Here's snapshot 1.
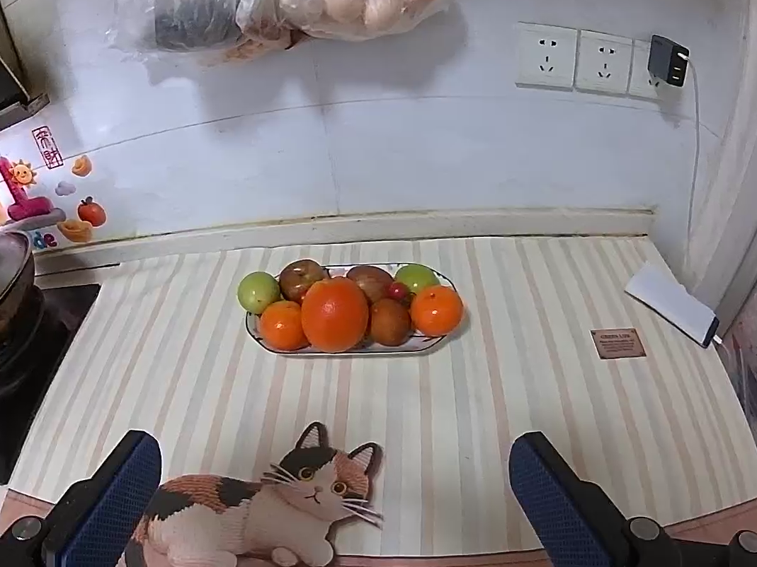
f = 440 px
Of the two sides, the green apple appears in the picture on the left.
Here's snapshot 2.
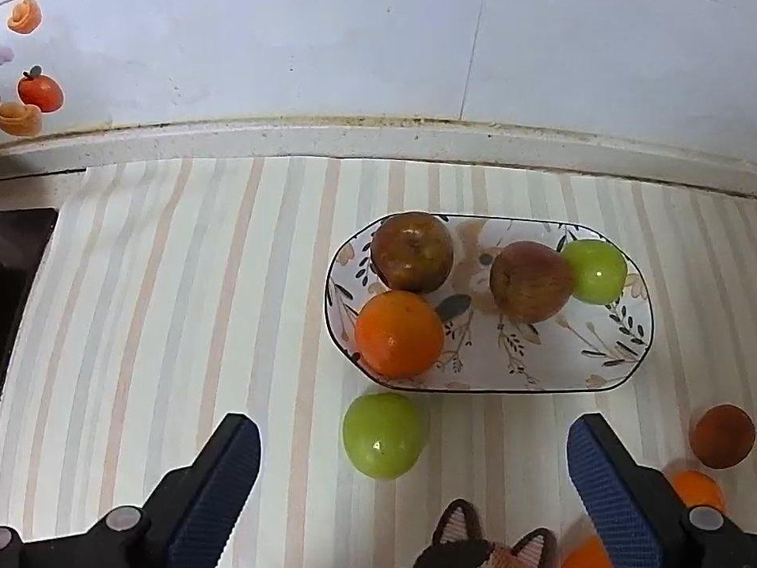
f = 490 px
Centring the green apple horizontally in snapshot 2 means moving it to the left.
